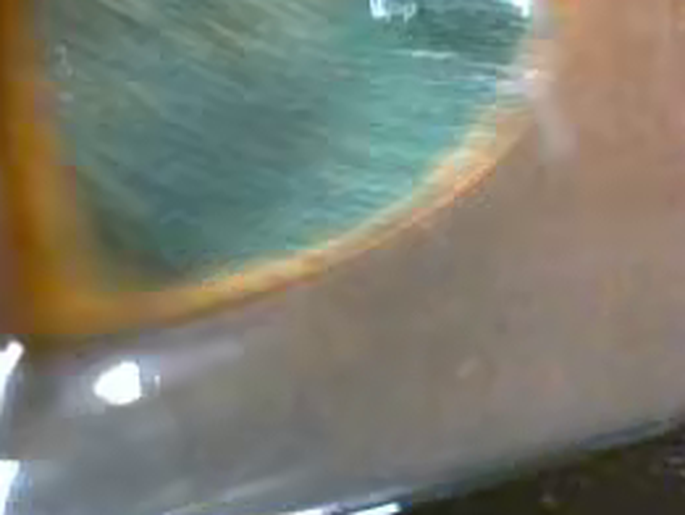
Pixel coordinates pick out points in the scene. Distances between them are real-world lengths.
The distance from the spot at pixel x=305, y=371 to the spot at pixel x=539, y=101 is four centimetres.
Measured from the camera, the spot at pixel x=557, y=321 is eleven centimetres away.
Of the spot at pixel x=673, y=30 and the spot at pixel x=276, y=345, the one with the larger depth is the spot at pixel x=673, y=30.
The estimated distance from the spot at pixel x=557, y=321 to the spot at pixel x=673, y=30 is four centimetres.
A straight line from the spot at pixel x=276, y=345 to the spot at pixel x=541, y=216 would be four centimetres long.
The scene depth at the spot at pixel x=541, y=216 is ten centimetres.
